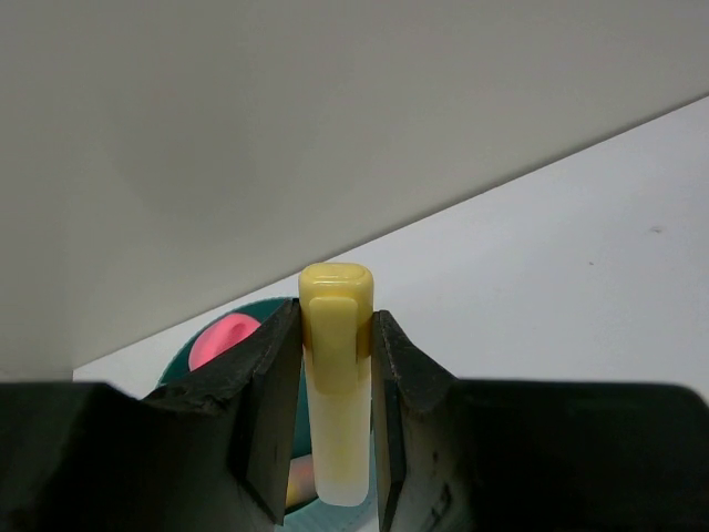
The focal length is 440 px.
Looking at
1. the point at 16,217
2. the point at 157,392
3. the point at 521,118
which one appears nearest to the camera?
the point at 157,392

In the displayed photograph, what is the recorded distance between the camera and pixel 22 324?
368mm

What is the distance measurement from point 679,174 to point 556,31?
218mm

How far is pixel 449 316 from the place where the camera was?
393mm

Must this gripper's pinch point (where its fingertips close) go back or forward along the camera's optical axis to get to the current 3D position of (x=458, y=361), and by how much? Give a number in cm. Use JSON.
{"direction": "forward", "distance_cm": 21.2}

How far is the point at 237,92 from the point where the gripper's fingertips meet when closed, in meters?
0.240

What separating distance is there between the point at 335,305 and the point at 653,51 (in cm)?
54.0

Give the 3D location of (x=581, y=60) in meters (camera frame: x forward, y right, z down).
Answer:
(0.439, 0.231, -0.214)

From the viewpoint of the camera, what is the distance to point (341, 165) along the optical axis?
401mm

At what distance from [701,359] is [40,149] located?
1.647 ft

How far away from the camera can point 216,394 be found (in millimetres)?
74

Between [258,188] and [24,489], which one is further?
[258,188]

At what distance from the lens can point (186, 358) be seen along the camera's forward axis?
0.954 ft

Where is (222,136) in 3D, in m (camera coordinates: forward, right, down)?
(0.337, -0.103, -0.103)

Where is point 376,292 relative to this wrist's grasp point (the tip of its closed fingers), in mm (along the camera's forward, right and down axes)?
(278, 27, 5)

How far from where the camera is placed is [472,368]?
0.354m

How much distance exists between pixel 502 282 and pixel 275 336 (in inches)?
13.29

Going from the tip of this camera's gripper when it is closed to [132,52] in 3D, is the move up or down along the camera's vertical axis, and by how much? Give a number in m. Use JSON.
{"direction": "up", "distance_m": 0.156}

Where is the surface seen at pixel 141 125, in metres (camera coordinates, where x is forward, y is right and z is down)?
(0.307, -0.152, -0.103)

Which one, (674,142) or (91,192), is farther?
(674,142)

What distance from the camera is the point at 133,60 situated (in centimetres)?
28.0

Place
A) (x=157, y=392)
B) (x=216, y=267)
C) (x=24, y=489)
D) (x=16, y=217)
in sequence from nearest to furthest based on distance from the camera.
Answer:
(x=24, y=489) < (x=157, y=392) < (x=16, y=217) < (x=216, y=267)

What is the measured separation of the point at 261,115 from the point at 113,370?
278mm

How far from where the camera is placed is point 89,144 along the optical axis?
0.301 m

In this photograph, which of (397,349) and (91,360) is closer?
(397,349)

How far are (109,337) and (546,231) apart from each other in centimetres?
44.7

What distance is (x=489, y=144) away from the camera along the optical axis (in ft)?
1.511
